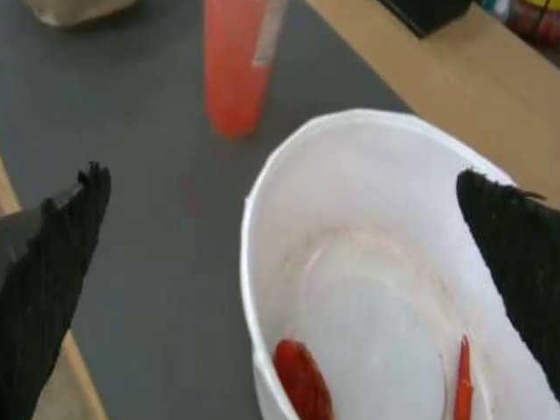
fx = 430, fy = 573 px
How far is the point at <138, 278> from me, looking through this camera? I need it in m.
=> around 0.335 metres
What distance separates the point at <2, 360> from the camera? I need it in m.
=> around 0.072 metres
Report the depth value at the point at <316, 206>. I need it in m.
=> around 0.354 metres
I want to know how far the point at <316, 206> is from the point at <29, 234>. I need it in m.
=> around 0.282 metres
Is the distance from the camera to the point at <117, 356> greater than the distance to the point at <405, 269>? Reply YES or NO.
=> NO
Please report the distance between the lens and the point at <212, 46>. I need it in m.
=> around 0.368 metres
